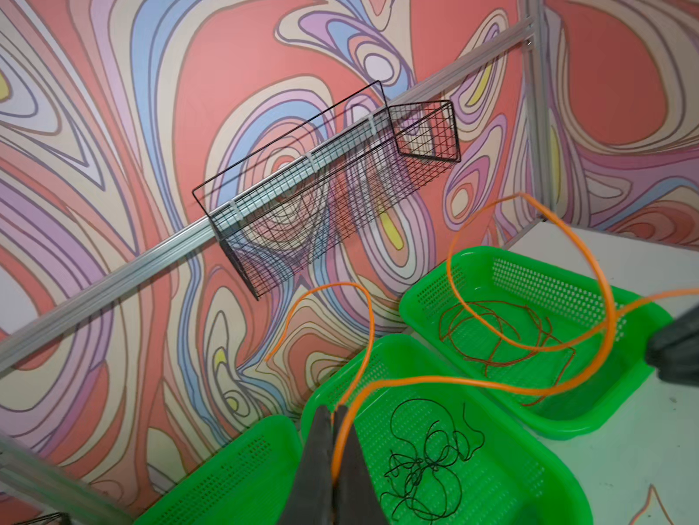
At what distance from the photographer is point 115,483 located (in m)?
0.523

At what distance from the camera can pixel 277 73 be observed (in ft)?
1.570

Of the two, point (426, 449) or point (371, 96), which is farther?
point (371, 96)

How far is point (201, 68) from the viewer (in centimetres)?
42.6

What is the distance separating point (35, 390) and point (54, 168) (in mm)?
324

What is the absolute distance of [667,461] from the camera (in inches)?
16.21

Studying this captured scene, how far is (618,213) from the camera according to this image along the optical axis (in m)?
0.750

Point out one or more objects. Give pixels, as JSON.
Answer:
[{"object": "red cable", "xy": [491, 362]}]

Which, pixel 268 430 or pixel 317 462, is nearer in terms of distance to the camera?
pixel 317 462

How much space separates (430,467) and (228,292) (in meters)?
0.445

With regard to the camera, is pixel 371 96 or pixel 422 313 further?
pixel 422 313

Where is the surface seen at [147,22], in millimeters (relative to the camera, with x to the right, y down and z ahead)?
(-281, -311, 382)

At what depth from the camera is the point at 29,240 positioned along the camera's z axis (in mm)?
378

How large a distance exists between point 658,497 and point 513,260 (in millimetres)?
377

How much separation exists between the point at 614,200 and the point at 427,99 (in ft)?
1.747

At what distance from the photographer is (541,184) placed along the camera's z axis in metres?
0.847

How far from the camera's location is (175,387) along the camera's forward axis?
1.749ft

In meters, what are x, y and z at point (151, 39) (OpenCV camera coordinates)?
(-0.280, -0.293, 0.389)
